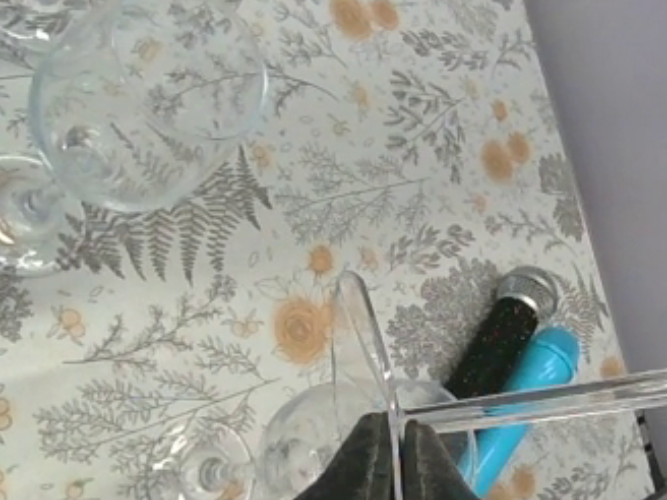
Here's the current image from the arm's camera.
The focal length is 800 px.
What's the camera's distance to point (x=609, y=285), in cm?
Somewhere near 81.6 centimetres.

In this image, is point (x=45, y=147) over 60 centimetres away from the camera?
no

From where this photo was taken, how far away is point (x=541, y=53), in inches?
Roughly 33.2 inches.

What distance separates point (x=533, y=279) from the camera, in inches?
Estimated at 25.5 inches.

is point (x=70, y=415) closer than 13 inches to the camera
no

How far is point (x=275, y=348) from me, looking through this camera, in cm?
Approximately 52.5 centimetres.

